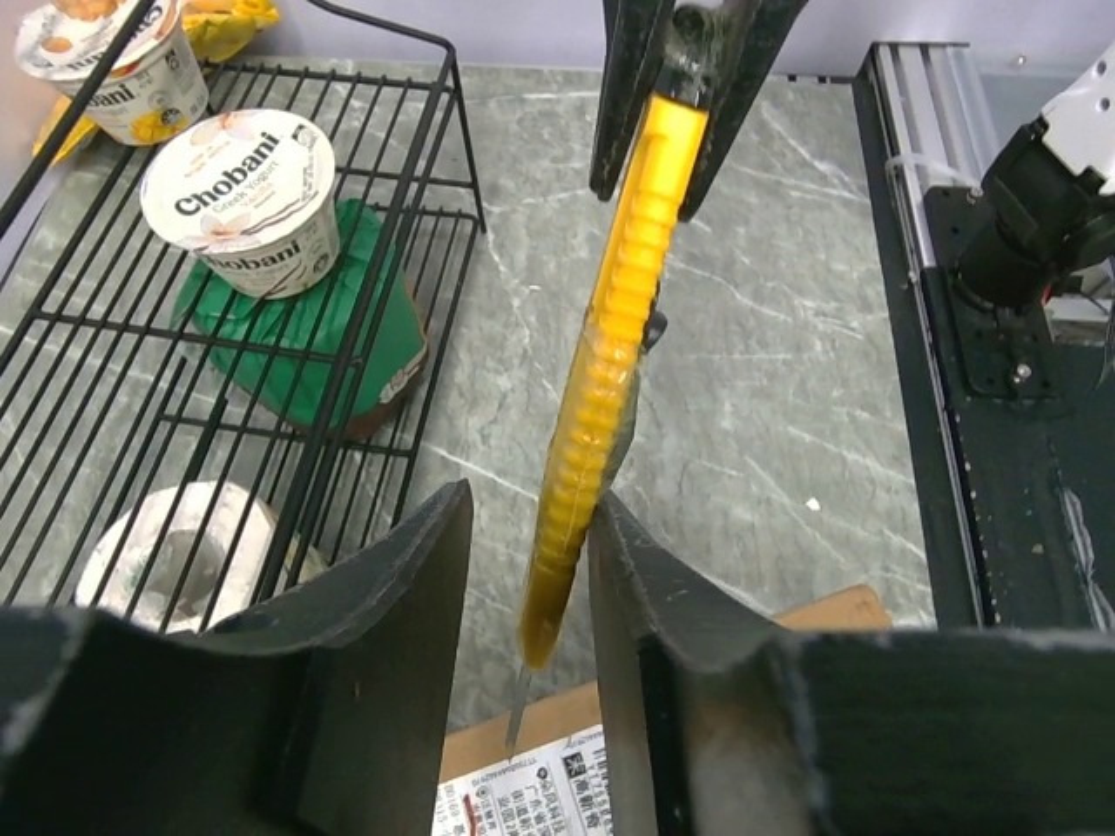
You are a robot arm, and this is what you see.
the white Chobani yoghurt pot at (x=237, y=192) depth (from camera) (inches) = 13.2
the white Chobani yoghurt pot at (x=237, y=192) est. width (inches) = 3.5
the white label at (x=551, y=791)-the Chobani cup at (x=152, y=94) closer to camera = white label
